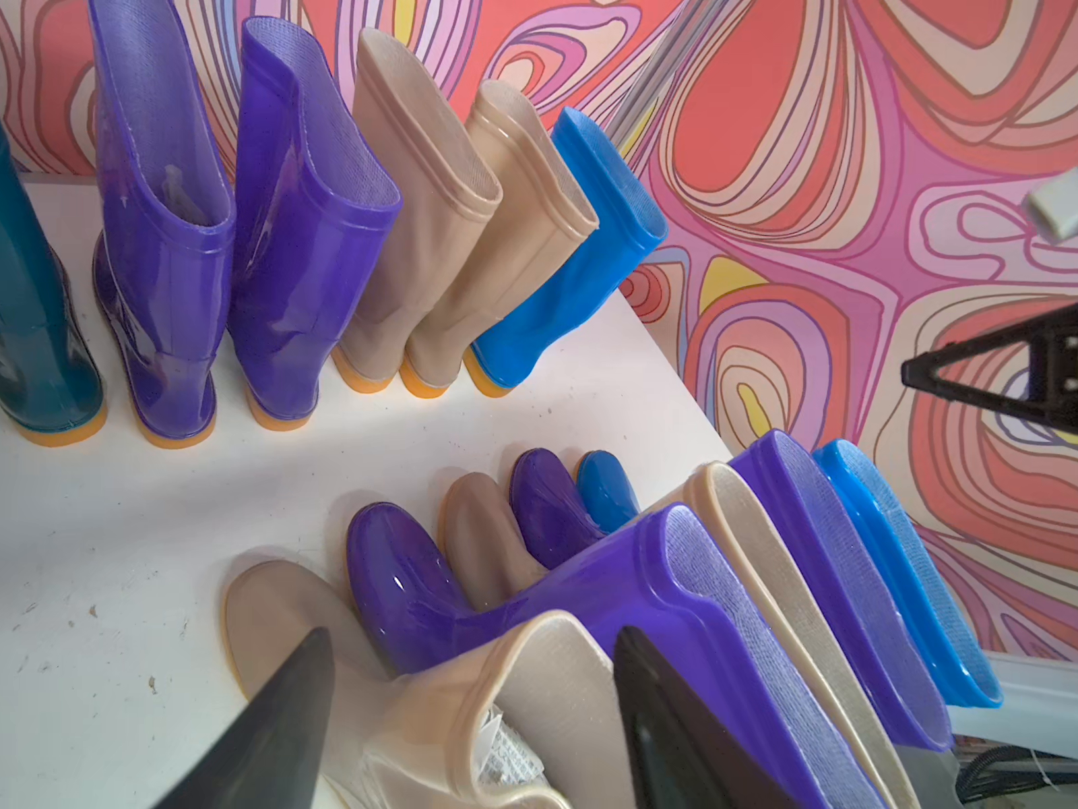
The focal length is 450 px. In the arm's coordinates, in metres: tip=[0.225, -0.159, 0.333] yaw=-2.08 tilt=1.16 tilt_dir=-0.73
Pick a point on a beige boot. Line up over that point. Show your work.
Beige boot: at (405, 119)
Where the gripper would land: (279, 728)
Offset right in the picture: about -0.025 m (measured in the arm's xy plane; from this camera angle, the point appears right of the landing spot)
Offset up in the picture: about 0.302 m
Picture right, in the arm's axes = (cos(yaw), sin(yaw)) = (cos(-2.08), sin(-2.08)) = (-0.487, -0.873)
Picture up, in the arm's axes = (-sin(yaw), cos(yaw)) = (0.873, -0.487)
Move = offset right * picture right + offset up * picture up = -0.025 * (-0.487, -0.873) + 0.302 * (0.873, -0.487) = (0.276, -0.125) m
Goal = tip + move = (0.225, -0.159) + (0.276, -0.125) = (0.501, -0.284) m
Distance to move = sqrt(0.276^2 + (-0.125)^2) = 0.303 m
Already lined up (within 0.02 m)? 0.303 >= 0.02, so no
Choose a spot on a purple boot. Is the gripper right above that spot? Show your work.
Purple boot: at (320, 200)
Where the gripper would land: (279, 728)
Offset right in the picture: about -0.059 m (measured in the arm's xy plane; from this camera angle, the point appears right of the landing spot)
Offset up in the picture: about 0.198 m
Picture right, in the arm's axes = (cos(yaw), sin(yaw)) = (cos(-2.08), sin(-2.08)) = (-0.487, -0.873)
Picture up, in the arm's axes = (-sin(yaw), cos(yaw)) = (0.873, -0.487)
Move = offset right * picture right + offset up * picture up = -0.059 * (-0.487, -0.873) + 0.198 * (0.873, -0.487) = (0.202, -0.045) m
Goal = tip + move = (0.225, -0.159) + (0.202, -0.045) = (0.427, -0.204) m
Distance to move = sqrt(0.202^2 + (-0.045)^2) = 0.207 m
Lined up (within 0.02 m)? 0.207 >= 0.02, so no
